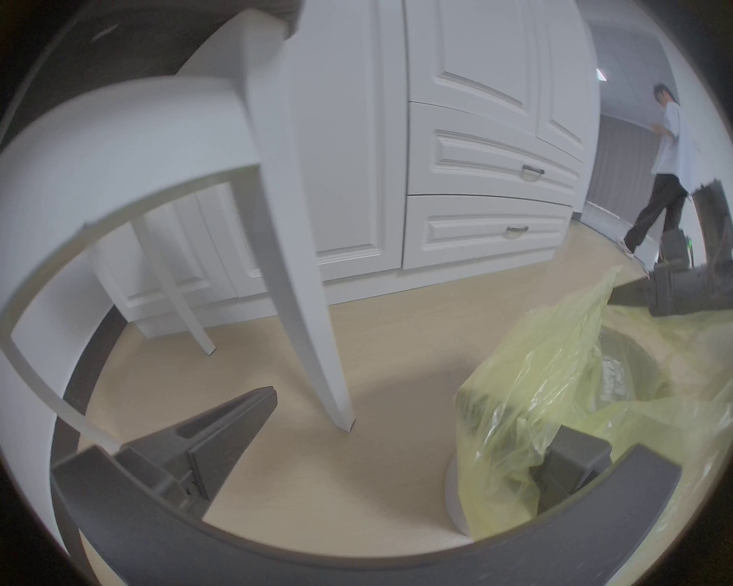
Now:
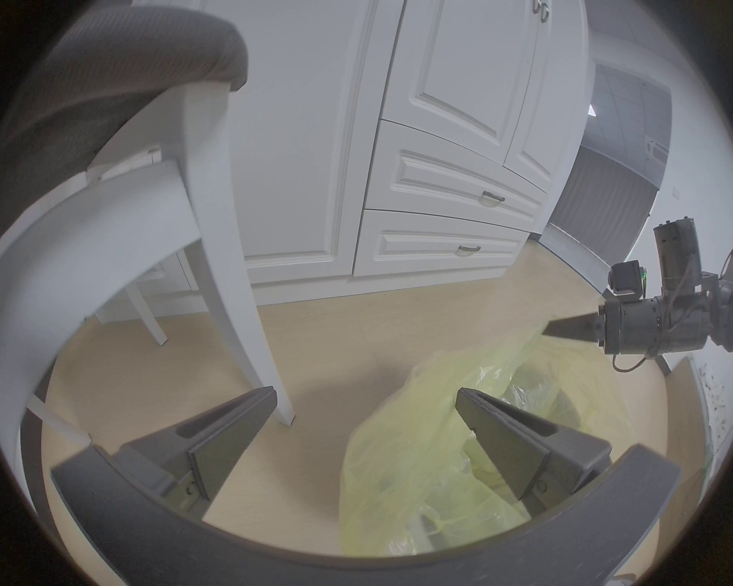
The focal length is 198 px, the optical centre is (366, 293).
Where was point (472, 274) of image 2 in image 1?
[522, 258]
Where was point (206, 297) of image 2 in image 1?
[262, 265]
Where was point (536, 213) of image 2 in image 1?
[576, 185]
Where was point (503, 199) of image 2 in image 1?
[543, 172]
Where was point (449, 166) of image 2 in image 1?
[485, 142]
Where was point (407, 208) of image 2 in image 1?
[451, 190]
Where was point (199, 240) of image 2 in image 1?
[257, 167]
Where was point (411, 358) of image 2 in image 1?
[474, 349]
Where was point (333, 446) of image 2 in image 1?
[398, 451]
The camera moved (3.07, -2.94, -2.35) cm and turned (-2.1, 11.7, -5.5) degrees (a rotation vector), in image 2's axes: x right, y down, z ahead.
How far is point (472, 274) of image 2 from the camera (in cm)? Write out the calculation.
In image 1: (522, 258)
Lens distortion: too large to triangulate
Estimated depth: about 75.3 cm
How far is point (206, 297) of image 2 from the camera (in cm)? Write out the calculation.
In image 1: (262, 265)
Lens distortion: too large to triangulate
Estimated depth: about 10.7 cm
